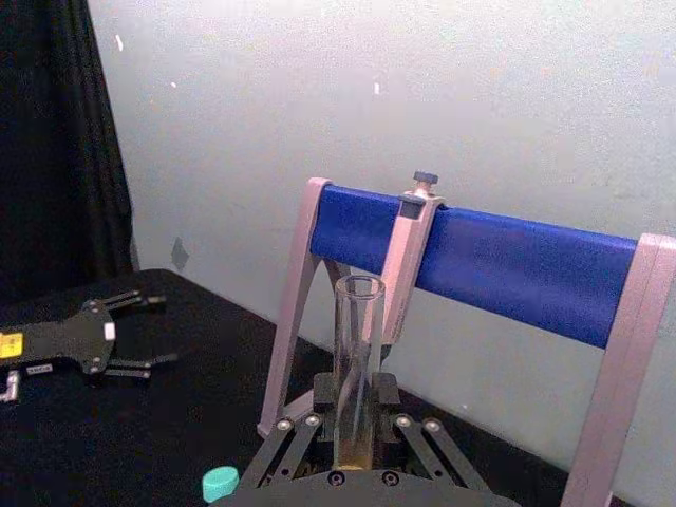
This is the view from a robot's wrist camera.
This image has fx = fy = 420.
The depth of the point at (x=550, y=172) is 14.4 inches.
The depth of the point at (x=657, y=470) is 14.3 inches.
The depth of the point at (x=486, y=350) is 17.7 inches.
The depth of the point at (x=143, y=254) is 38.4 inches.
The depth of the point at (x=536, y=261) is 10.9 inches.
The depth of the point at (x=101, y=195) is 36.1 inches.
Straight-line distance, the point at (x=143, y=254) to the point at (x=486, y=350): 32.2 inches.
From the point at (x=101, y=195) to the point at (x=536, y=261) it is 36.4 inches.
